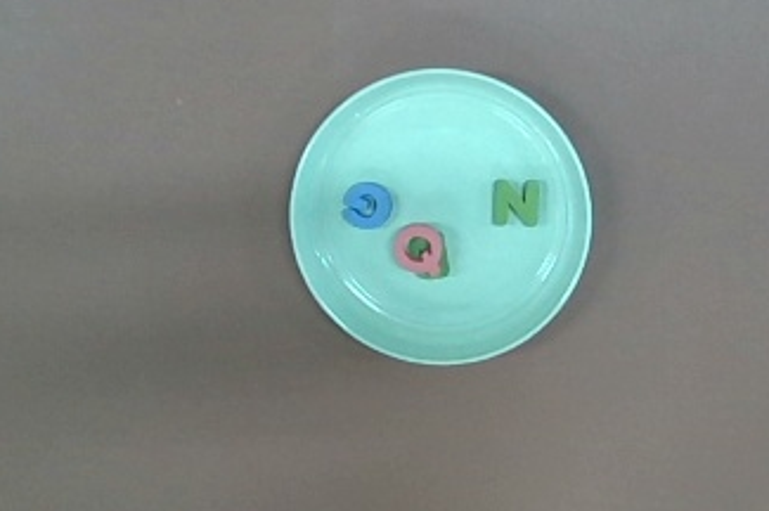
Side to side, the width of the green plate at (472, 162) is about 19.8 centimeters.
